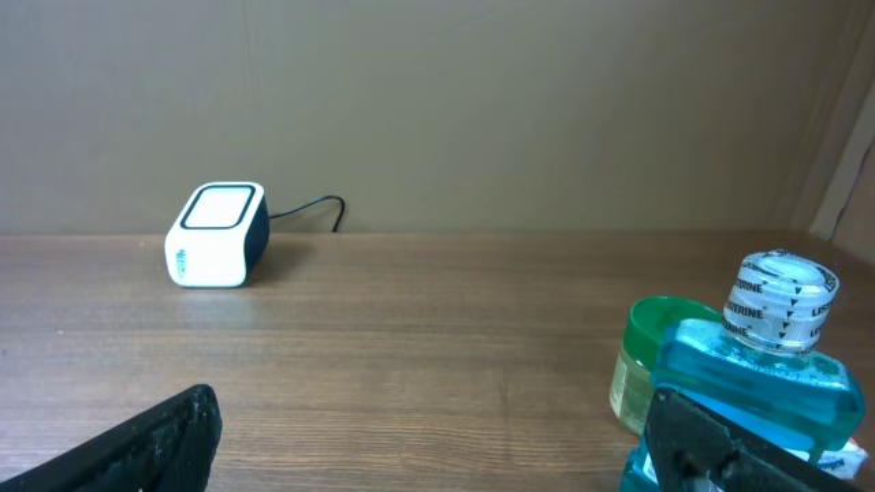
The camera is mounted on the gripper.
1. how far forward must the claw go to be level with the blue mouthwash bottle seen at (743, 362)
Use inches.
3.1 inches
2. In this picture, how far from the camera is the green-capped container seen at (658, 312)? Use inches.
12.0 inches
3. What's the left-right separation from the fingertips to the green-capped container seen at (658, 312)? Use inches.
Right: 6.1 inches
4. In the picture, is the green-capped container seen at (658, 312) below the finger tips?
No
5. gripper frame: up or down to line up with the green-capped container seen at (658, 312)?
Down
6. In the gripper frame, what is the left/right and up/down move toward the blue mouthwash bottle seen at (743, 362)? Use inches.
Right: 5.2 inches / down: 2.1 inches
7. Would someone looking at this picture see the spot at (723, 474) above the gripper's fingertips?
No
